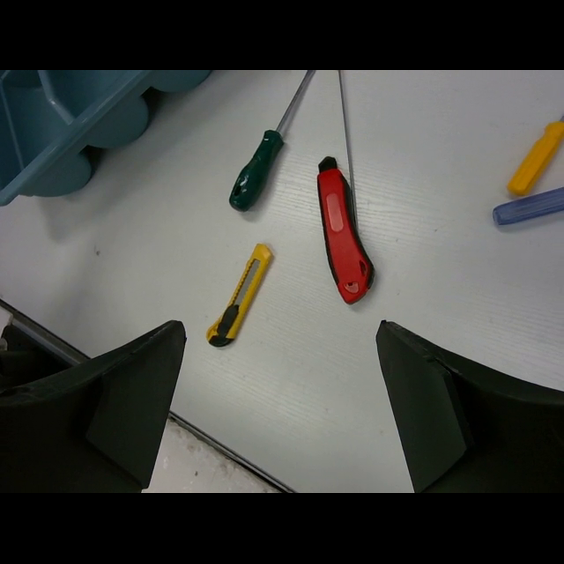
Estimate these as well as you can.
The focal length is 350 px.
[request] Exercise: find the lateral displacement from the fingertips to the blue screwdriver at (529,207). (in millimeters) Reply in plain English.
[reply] It comes to 207 millimeters to the right.
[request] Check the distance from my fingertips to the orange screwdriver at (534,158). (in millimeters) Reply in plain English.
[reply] It measures 282 millimeters.
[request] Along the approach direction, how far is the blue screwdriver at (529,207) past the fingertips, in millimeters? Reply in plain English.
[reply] Something like 152 millimeters.
